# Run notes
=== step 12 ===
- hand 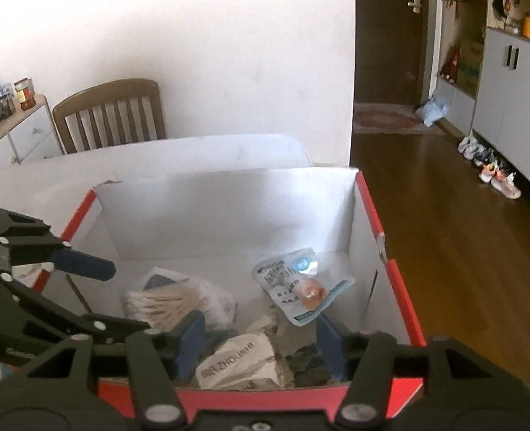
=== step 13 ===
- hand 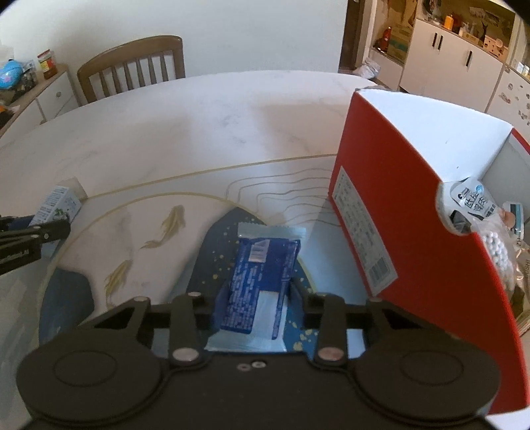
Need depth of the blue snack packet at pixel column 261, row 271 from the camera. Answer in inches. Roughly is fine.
5 inches
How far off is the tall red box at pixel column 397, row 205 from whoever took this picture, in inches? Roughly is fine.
5 inches
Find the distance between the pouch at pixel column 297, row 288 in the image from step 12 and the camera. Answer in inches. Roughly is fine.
12 inches
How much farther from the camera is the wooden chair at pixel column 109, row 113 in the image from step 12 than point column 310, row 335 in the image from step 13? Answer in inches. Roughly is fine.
41 inches
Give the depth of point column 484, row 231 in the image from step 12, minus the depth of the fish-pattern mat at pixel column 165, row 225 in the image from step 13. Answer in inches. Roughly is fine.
48 inches
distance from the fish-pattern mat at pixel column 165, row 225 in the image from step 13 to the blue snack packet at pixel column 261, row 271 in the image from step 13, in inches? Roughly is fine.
4 inches
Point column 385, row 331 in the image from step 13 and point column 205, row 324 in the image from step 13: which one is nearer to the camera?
Point column 385, row 331 in the image from step 13
